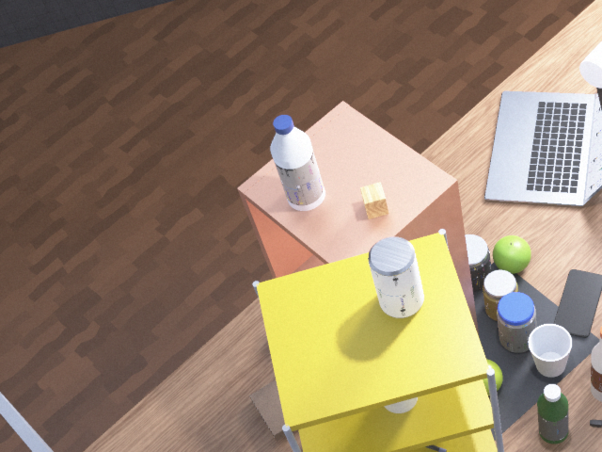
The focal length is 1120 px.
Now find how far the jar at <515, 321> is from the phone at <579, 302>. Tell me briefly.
About 0.7 feet, straight-line.

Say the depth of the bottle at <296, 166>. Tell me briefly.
It's about 5.8 feet away.

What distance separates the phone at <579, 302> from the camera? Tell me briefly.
It's 7.7 feet away.

